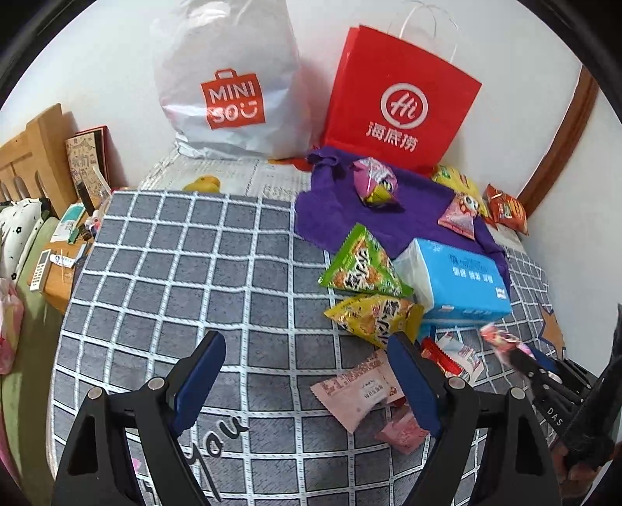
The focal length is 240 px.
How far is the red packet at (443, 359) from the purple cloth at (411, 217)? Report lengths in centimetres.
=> around 24.6 centimetres
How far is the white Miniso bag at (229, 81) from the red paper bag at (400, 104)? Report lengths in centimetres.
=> around 27.1 centimetres
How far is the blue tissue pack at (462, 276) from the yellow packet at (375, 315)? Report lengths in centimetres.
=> around 12.1 centimetres
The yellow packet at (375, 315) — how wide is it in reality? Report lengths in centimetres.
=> around 4.4 centimetres
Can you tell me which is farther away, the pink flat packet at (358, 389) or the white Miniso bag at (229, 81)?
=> the white Miniso bag
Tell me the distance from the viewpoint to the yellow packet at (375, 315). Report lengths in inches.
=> around 8.0 inches
